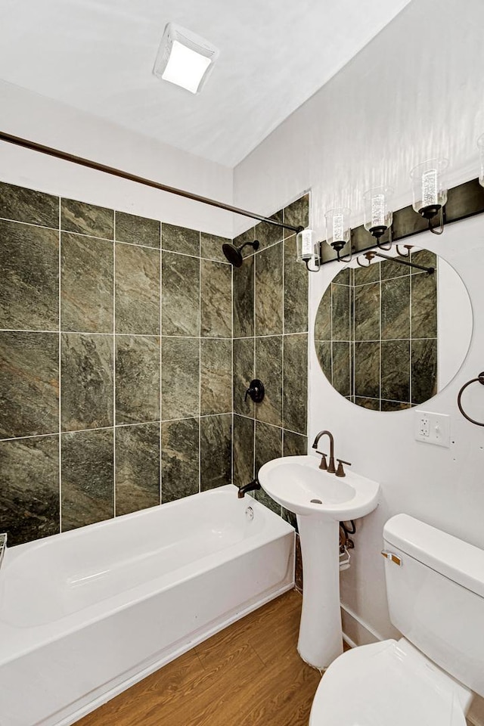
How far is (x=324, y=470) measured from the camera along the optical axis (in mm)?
1659

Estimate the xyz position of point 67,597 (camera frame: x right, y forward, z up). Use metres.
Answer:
(-0.93, 1.73, -1.26)

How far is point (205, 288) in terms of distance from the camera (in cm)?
240

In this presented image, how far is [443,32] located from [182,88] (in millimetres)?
1228

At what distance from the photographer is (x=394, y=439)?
1419mm

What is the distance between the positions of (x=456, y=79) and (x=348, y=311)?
0.92 metres

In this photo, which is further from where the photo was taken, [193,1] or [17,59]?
[17,59]

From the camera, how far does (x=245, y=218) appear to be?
2.37 meters

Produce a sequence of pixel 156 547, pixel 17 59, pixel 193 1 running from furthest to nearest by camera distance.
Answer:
pixel 156 547, pixel 17 59, pixel 193 1

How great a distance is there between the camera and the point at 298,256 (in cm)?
181

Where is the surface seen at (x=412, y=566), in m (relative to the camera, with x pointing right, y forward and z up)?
(0.60, 1.14, -0.72)

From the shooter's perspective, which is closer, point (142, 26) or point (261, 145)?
point (142, 26)

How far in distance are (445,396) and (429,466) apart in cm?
29

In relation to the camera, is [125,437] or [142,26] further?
[125,437]

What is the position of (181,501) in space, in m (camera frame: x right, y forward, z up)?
(-0.43, 2.29, -0.99)

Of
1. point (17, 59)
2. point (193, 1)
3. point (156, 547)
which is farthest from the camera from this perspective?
point (156, 547)

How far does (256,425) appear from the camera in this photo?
90.5 inches

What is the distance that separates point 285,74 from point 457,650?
8.28ft

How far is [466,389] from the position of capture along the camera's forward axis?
1177mm

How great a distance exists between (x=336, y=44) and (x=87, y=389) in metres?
2.20

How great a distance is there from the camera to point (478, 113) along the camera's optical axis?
1.12 m

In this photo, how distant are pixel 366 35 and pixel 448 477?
1.95m

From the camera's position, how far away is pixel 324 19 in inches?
54.7
